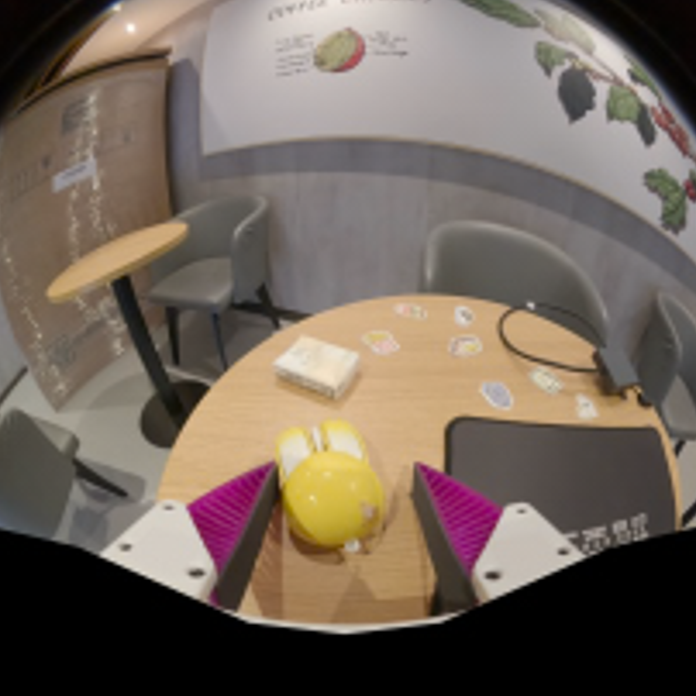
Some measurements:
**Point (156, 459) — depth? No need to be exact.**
about 39 in

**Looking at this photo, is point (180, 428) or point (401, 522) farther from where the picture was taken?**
point (180, 428)

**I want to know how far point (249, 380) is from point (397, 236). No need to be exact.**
about 46 in

